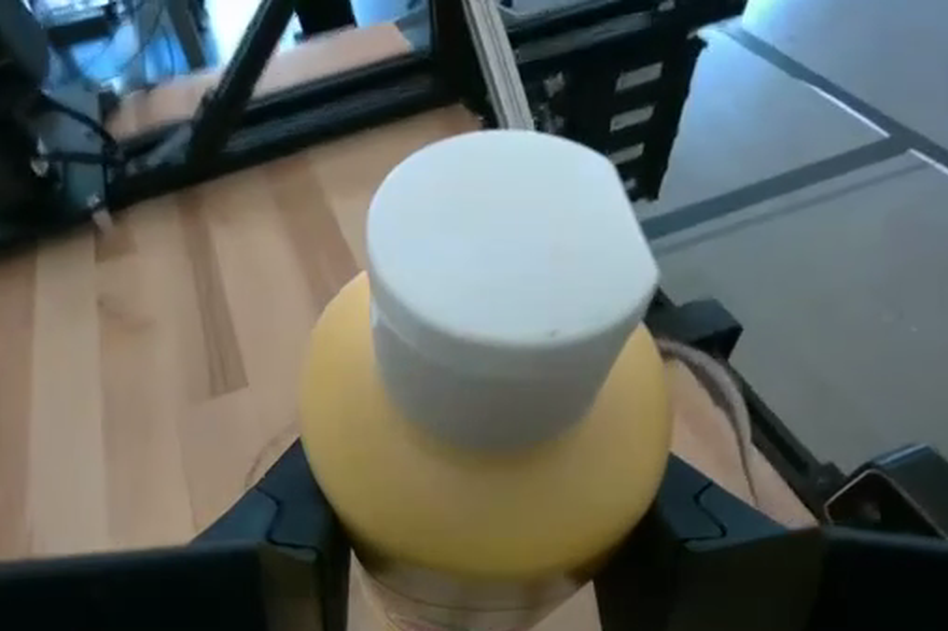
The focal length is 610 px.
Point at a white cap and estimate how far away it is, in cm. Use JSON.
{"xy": [514, 267], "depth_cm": 5.3}
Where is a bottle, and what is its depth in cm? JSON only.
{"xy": [487, 420], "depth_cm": 5.9}
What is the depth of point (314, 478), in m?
0.076
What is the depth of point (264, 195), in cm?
48.0
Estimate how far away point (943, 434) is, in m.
1.165
